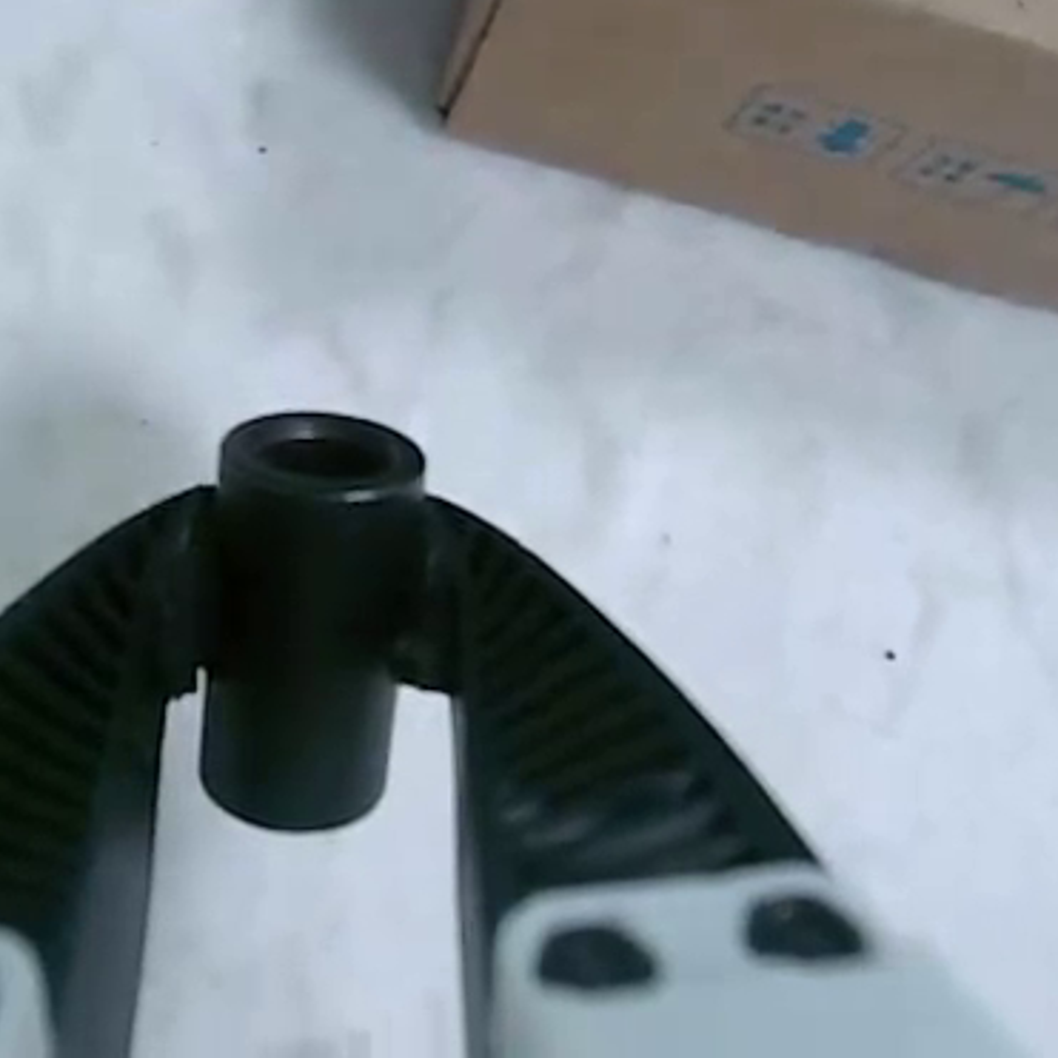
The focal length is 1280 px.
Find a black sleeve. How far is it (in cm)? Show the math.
Pixel: (312, 631)
Edge pixels: (297, 831), (323, 413)
Apparent size = sqrt((323 - 297)^2 + (831 - 413)^2) = 419 px
True size ≈ 4.1 cm
Depth = focal length * true size / apparent size = 1280 * 4.1 / 419 = 12.5 cm
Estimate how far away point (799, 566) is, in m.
0.167
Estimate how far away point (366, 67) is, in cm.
17.9
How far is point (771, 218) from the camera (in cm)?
17.7
